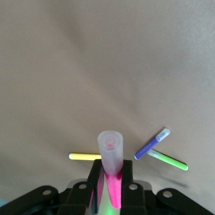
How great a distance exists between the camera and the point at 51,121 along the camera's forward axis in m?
0.481

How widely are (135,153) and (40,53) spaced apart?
33.4cm

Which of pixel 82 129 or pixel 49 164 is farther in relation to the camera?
pixel 49 164

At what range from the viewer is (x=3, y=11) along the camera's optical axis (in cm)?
31.1

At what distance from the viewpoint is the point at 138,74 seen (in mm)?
358

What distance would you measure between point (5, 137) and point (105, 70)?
351 millimetres

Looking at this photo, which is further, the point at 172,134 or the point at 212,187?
the point at 212,187

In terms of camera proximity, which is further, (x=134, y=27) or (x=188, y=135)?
(x=188, y=135)

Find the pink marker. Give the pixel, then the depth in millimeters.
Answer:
[111,171], 141 millimeters

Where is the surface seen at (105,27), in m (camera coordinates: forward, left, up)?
(0.305, 0.003, 0.122)

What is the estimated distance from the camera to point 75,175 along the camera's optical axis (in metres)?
0.656

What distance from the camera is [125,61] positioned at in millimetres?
343

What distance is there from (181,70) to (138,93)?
0.091m

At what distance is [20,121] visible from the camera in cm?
49.5

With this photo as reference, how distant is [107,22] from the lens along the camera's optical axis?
0.299 meters

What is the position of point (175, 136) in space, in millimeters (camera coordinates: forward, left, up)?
(466, -160, -68)

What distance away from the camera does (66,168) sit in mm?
634

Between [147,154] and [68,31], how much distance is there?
0.363m
